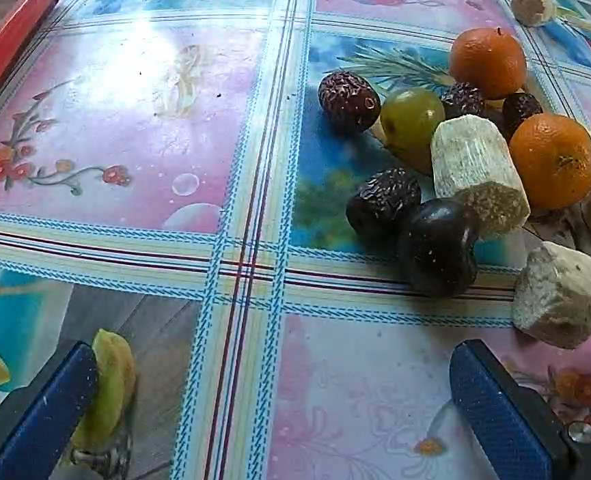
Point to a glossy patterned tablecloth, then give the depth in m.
(142, 115), 0.160 metres
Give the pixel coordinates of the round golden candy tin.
Not in the image.
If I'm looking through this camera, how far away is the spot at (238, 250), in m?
0.130
